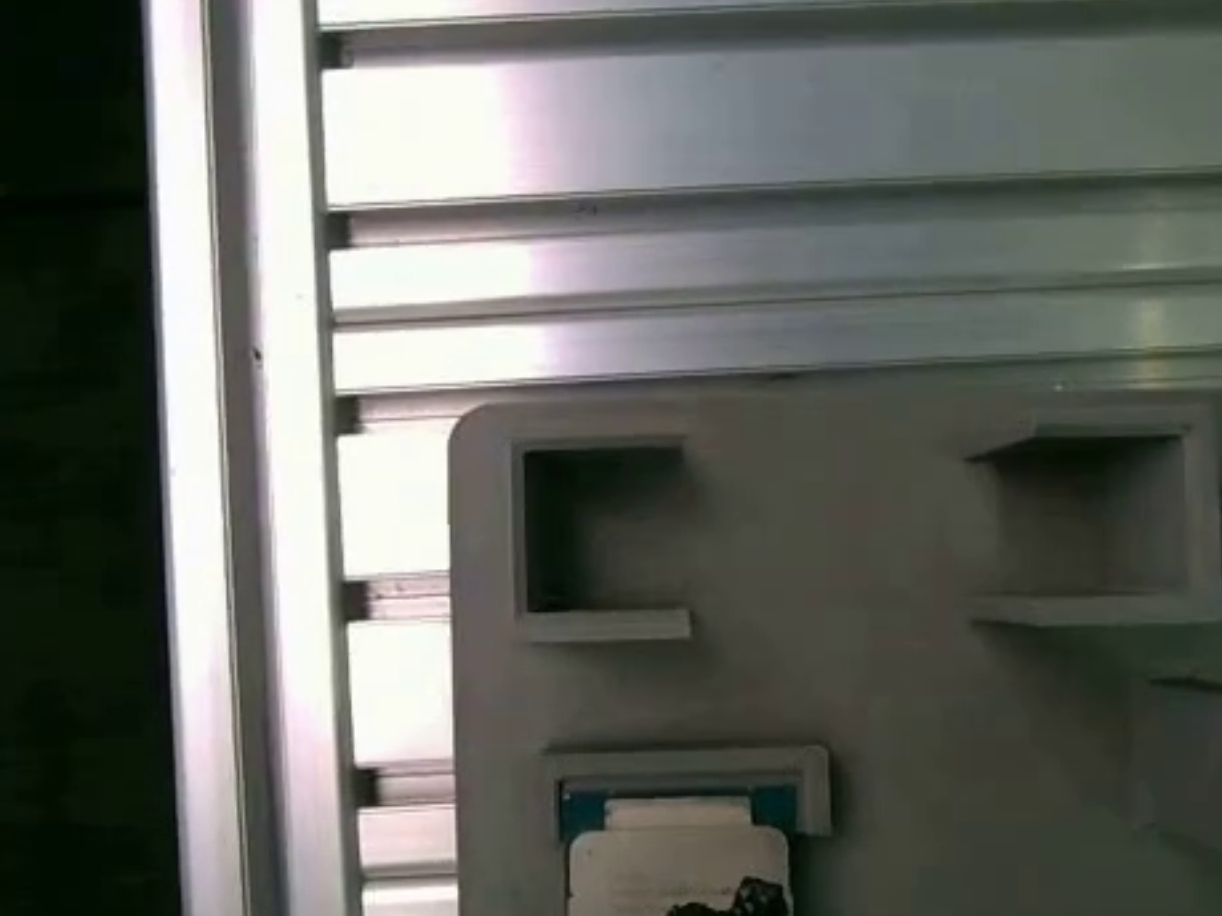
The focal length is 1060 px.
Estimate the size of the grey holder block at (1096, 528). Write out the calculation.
Physical size ≈ 3.7 cm
Edge pixels: (1094, 411), (1098, 624)
Size in pixels = √((1098 − 1094)² + (624 − 411)²) = 213 px
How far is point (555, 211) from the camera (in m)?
0.23
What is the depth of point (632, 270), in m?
0.23
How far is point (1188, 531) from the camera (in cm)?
18.4
